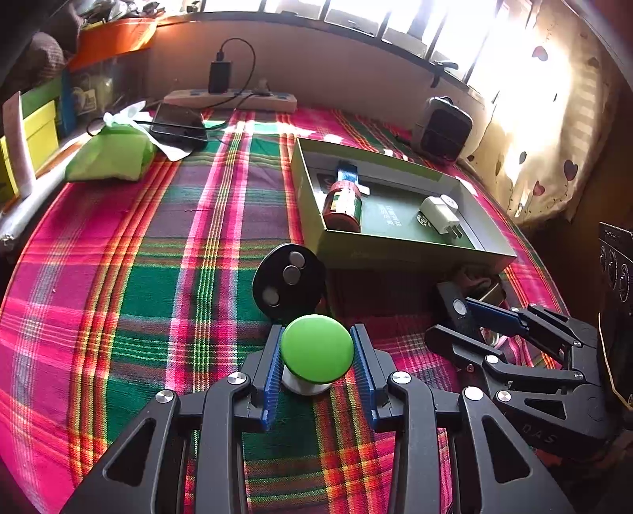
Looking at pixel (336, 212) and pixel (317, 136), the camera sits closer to pixel (336, 212).
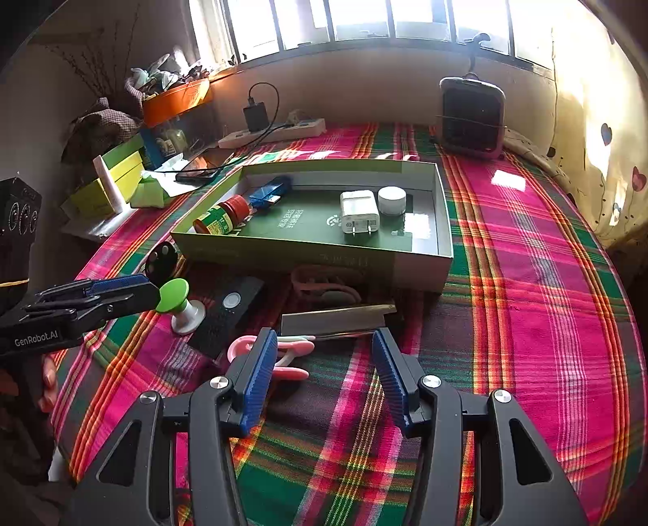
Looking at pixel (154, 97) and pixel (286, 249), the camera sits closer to pixel (286, 249).
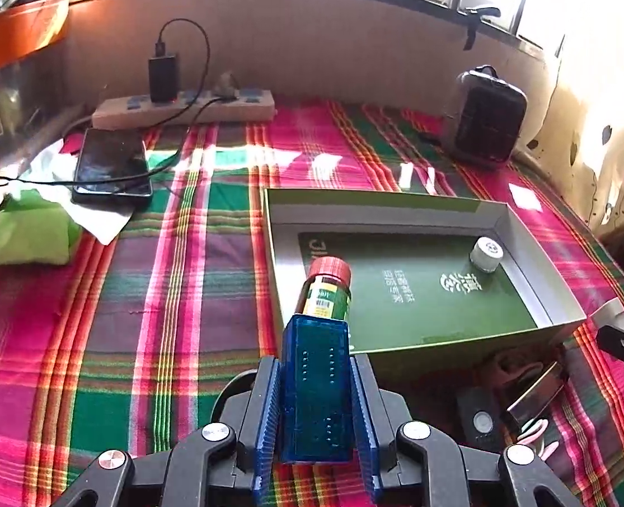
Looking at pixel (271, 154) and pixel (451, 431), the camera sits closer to pixel (451, 431).
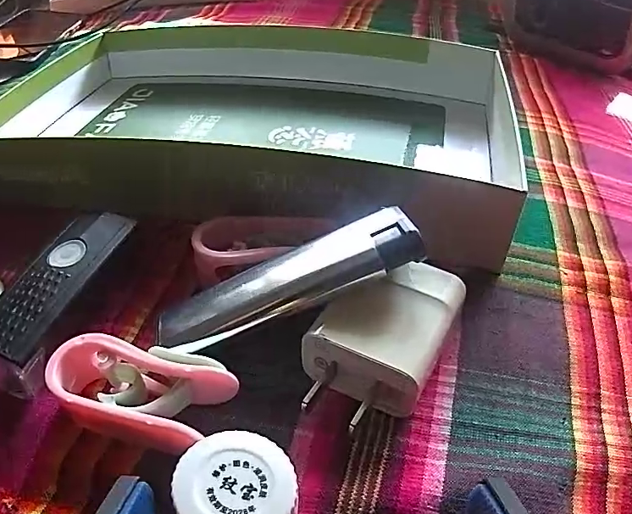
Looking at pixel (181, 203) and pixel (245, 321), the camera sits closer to pixel (245, 321).
